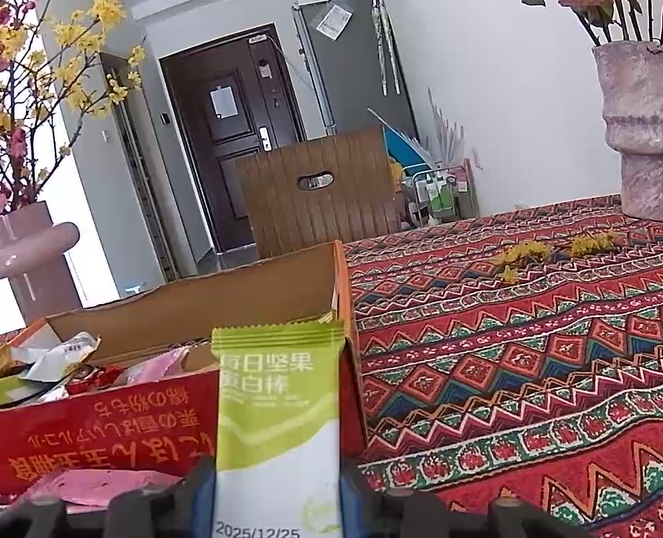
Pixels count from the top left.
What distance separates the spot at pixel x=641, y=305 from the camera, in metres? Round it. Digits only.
0.35
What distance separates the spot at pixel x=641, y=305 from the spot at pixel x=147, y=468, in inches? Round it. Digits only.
15
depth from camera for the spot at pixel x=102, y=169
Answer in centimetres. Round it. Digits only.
299
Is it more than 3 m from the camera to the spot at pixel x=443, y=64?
No.
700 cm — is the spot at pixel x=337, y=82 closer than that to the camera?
Yes.
